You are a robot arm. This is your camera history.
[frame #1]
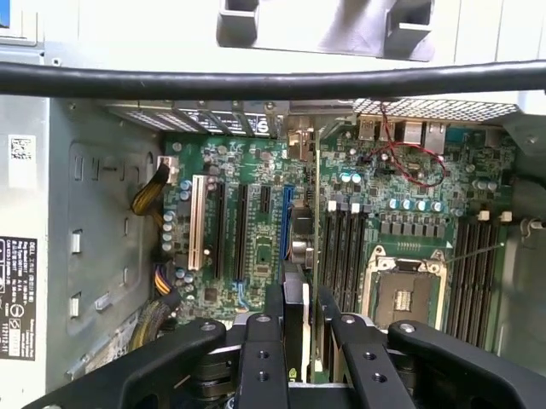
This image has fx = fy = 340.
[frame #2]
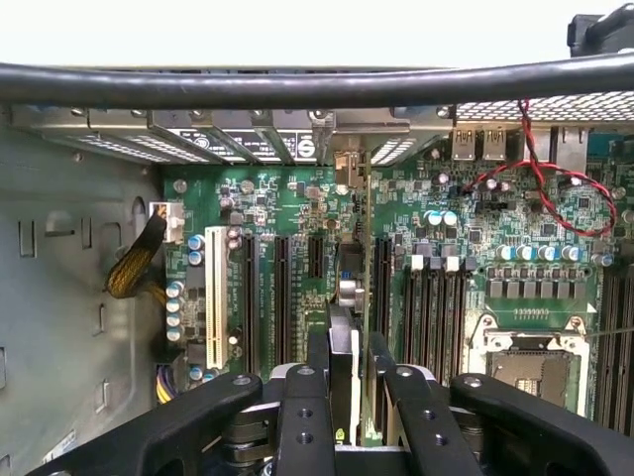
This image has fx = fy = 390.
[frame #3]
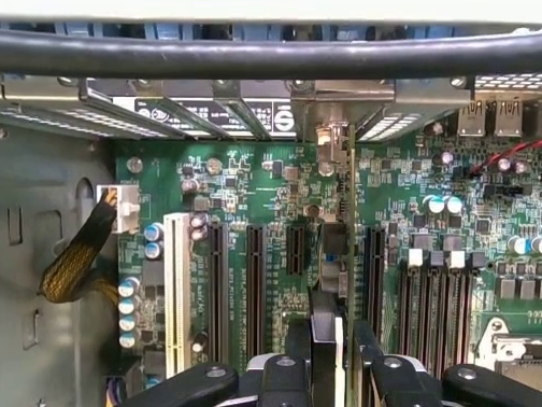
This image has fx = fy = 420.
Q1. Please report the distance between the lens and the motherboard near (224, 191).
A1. It's 225 millimeters away.

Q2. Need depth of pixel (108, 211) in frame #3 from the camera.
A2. Somewhere near 182 millimeters.

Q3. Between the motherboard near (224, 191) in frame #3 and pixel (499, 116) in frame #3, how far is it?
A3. My estimate is 141 millimeters.

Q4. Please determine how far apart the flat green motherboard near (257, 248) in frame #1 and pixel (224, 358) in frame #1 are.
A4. That's roughly 217 millimeters.

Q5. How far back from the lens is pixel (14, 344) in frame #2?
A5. Looks like 136 millimeters.

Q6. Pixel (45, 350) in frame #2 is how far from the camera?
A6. Approximately 152 millimeters.

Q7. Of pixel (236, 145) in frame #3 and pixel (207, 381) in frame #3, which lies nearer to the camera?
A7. Pixel (207, 381) in frame #3 is closer to the camera.

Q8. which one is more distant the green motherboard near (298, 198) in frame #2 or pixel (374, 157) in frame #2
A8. The green motherboard near (298, 198) in frame #2 is farther.

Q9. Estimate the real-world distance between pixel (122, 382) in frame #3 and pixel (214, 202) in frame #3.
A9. My estimate is 101 millimeters.

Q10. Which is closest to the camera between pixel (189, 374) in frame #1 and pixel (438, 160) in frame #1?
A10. Going with pixel (189, 374) in frame #1.

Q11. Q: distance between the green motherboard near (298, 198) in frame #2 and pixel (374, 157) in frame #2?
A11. Estimated: 66 millimeters.

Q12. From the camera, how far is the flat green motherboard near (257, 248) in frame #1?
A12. The camera is 315 millimeters from the flat green motherboard near (257, 248) in frame #1.

